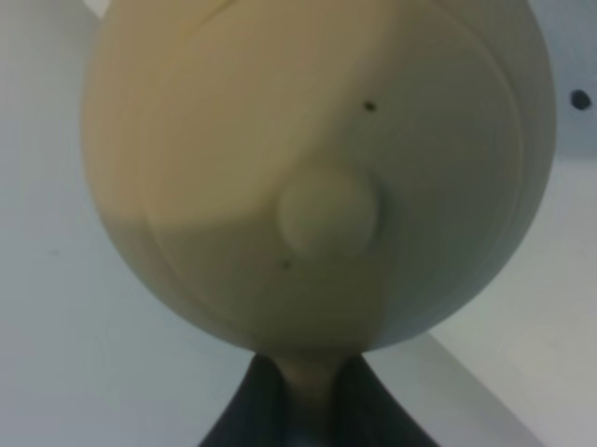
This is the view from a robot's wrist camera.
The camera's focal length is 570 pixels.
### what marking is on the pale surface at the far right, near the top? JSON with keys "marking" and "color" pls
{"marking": "small round dot", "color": "black"}

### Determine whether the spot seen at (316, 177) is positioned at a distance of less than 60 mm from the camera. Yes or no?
no

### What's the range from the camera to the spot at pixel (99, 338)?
323 mm

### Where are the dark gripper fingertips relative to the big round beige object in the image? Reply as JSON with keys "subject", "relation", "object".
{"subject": "dark gripper fingertips", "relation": "below in the image", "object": "big round beige object"}

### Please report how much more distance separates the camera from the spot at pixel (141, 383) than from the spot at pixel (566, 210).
97 mm

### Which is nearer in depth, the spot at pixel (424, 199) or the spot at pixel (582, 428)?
the spot at pixel (424, 199)

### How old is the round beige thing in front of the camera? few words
Can't tell its age from a photo.

